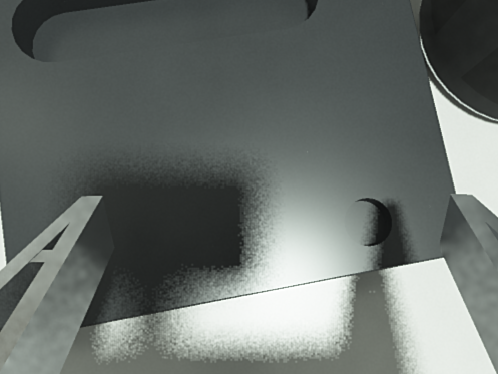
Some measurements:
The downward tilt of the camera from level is 81 degrees.
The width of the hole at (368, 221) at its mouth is 1.3 centimeters.
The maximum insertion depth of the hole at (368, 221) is 0.7 centimeters.
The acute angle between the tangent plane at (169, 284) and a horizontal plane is 0 degrees.
